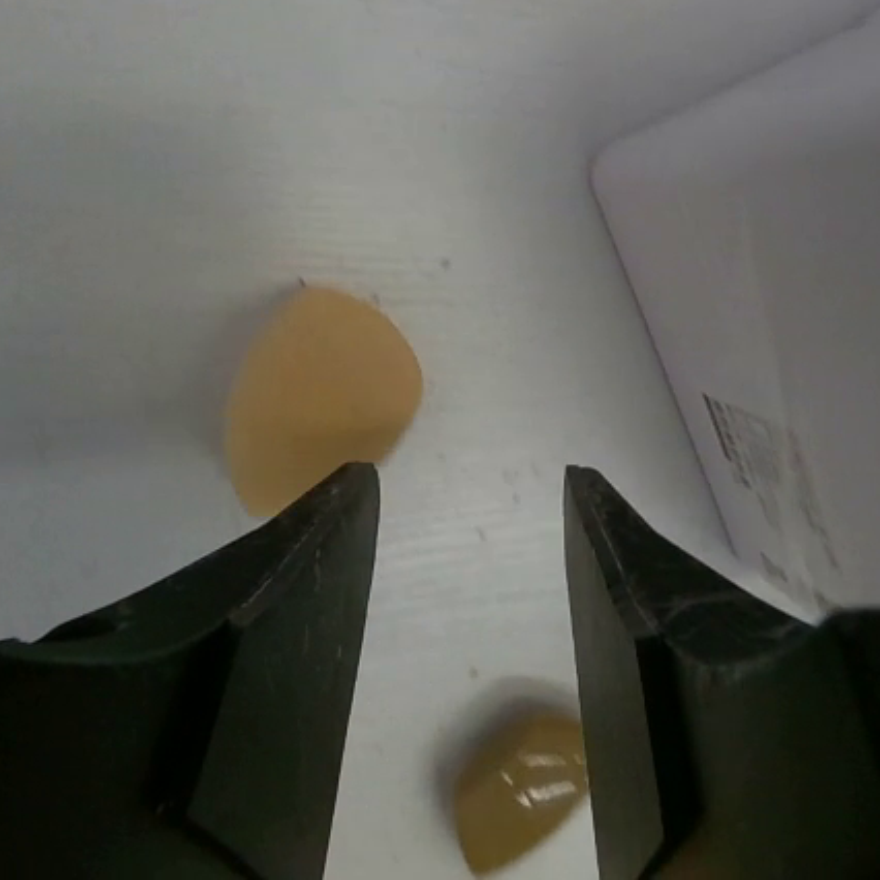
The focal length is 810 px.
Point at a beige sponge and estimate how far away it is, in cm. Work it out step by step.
Location: (323, 399)
Opposite edges: (226, 432), (405, 341)
Size in the image = sqrt((405 - 226)^2 + (432 - 341)^2) = 201 px
True size ≈ 4.6 cm
Depth = focal length * true size / size in the image = 810 * 4.6 / 201 = 18.5 cm
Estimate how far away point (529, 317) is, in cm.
22.1
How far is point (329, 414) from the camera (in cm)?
17.8
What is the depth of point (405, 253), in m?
0.208
